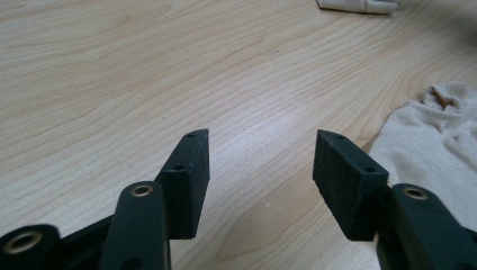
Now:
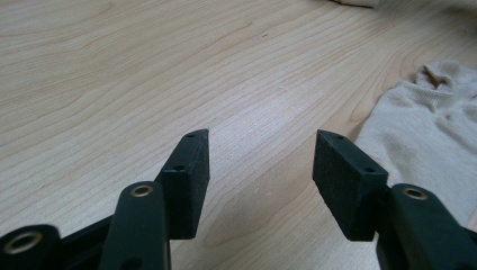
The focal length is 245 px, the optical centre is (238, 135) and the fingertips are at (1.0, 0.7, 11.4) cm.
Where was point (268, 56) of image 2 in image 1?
[280, 72]
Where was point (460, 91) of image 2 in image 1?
[467, 113]
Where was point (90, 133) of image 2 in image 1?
[107, 143]
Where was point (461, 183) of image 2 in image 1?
[470, 205]
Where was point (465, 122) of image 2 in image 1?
[472, 143]
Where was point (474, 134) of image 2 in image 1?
out of view
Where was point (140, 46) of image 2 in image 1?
[155, 58]
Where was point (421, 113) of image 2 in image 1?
[429, 133]
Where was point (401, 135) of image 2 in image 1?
[410, 155]
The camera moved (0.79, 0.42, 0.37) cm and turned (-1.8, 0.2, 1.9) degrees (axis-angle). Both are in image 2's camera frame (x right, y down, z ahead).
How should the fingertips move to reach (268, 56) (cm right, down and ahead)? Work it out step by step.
In image 1: (280, 72)
Lens distortion: small
With the camera's turn undone = (280, 72) rotated by (1.8, -0.2, -1.9) degrees = (277, 62)
Parallax in x = 277 - 268 = 9 px, too small to triangulate
Depth ≈ 20.4 cm
Right of the camera = (x - centre x) * depth / focal length = (268 - 238) * 20.4 / 245 = 2.5 cm
Down from the camera = (y - centre y) * depth / focal length = (56 - 135) * 20.4 / 245 = -6.6 cm
From the fingertips = (right, down, depth) - fingertips = (2.5, -6.6, 20.4) - (1.0, 0.7, 11.4) = (1.5, -7.3, 9.0) cm
Is that point where the fingertips would close? no
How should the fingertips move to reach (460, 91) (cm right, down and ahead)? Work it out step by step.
In image 1: (467, 113)
Lens distortion: small
With the camera's turn undone = (467, 113) rotated by (1.8, -0.2, -1.9) degrees = (465, 98)
Parallax in y = 98 - 91 = 7 px, too small to triangulate
Depth ≈ 18.6 cm
Right of the camera ≈ 17.0 cm
Down from the camera ≈ -3.3 cm
From the fingertips = (right, down, depth) - fingertips = (17.0, -3.3, 18.6) - (1.0, 0.7, 11.4) = (16.0, -4.0, 7.2) cm
Is that point where the fingertips would close? no
